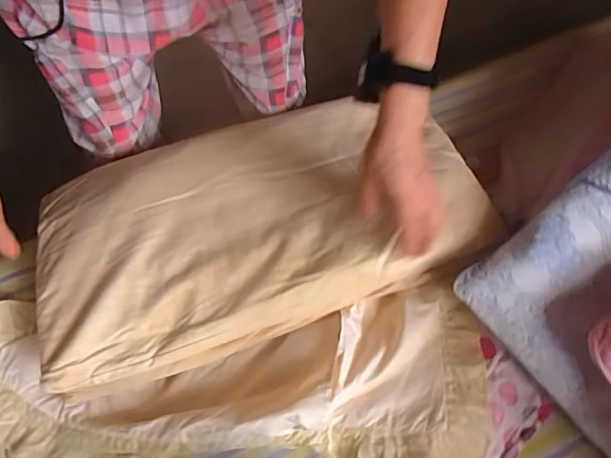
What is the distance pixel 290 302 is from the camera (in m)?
0.596

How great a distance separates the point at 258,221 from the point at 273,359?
0.602ft

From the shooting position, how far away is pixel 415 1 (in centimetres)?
45.7

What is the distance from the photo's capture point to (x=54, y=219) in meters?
0.638

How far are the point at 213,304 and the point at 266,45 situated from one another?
379 millimetres

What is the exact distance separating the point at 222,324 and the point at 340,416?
0.182 metres

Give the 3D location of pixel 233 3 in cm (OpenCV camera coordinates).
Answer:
(-9.9, -30.8, 64.9)

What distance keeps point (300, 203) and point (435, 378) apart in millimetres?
288

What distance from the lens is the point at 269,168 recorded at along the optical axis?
682 mm

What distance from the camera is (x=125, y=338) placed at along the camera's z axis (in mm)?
582

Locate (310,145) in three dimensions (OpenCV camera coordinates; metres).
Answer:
(0.007, -0.123, 0.699)

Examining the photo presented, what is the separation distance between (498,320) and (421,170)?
0.200 m

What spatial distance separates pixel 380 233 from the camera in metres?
0.610

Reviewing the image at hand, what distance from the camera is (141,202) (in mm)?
646

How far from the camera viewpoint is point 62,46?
613mm

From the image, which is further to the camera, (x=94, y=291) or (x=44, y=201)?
(x=44, y=201)

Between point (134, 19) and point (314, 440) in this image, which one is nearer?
point (314, 440)

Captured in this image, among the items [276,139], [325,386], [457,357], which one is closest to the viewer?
[325,386]

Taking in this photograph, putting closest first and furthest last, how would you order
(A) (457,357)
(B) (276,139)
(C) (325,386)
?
1. (C) (325,386)
2. (A) (457,357)
3. (B) (276,139)

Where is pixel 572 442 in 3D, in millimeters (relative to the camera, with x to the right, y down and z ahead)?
(332, 267, 607)

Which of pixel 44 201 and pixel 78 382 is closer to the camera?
pixel 78 382

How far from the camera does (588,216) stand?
1.836 ft

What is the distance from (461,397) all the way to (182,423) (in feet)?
1.106
